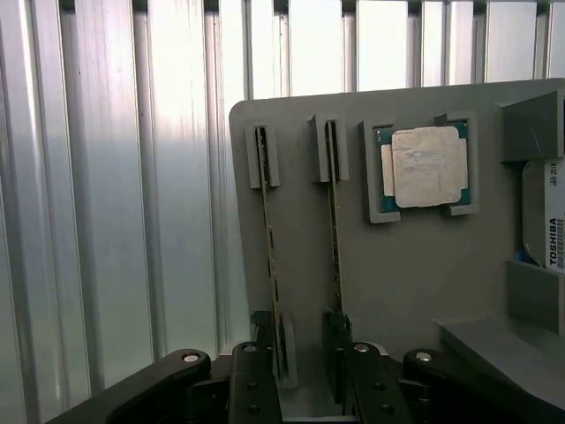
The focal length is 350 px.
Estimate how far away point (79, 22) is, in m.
0.195
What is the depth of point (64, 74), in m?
0.197
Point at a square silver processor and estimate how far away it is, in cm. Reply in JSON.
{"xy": [425, 161], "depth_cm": 19.1}
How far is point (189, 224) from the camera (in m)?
0.208
